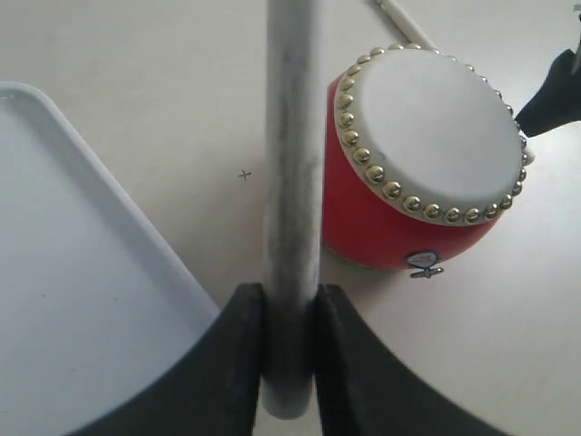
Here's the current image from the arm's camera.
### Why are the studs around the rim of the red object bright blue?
The studs aren't blue, they are gold-coloured.

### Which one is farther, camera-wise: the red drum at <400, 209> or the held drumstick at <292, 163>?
red drum

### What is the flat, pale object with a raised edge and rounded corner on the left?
A tray

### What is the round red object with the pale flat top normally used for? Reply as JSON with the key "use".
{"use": "making music by hitting it"}

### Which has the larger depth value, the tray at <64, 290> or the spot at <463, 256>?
spot at <463, 256>

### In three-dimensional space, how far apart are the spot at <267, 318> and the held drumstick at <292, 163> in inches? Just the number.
1.5

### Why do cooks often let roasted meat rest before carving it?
Resting helps the meat hold on to its juices when it is cut.

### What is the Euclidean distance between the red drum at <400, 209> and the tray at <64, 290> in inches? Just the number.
7.7

